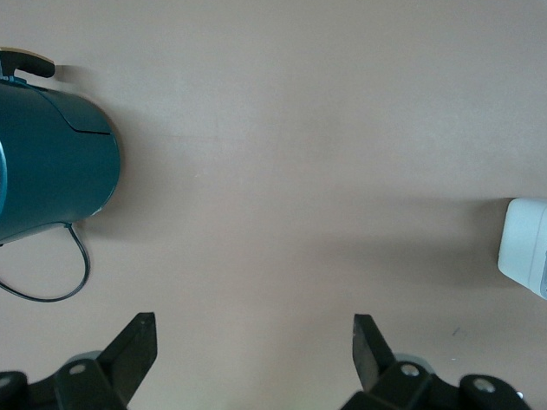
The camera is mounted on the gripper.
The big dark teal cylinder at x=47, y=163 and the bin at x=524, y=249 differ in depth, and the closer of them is the big dark teal cylinder.
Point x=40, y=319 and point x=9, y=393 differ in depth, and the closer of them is point x=9, y=393.
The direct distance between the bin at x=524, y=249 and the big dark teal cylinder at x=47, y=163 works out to 71 cm.
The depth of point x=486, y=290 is 61 cm.
